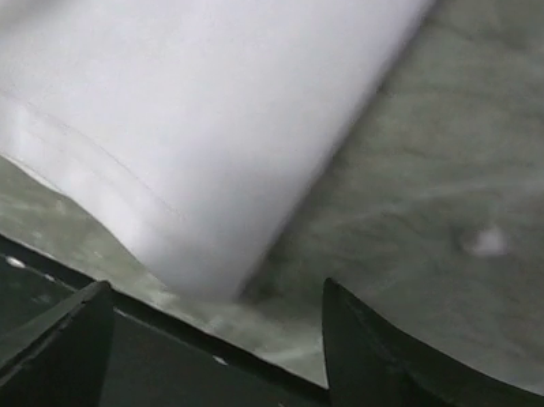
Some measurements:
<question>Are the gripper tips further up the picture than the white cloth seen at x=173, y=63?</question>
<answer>no</answer>
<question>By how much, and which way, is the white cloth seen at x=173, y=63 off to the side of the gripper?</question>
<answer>left: 0.9 cm</answer>
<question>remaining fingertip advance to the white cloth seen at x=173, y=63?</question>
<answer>2.6 cm</answer>
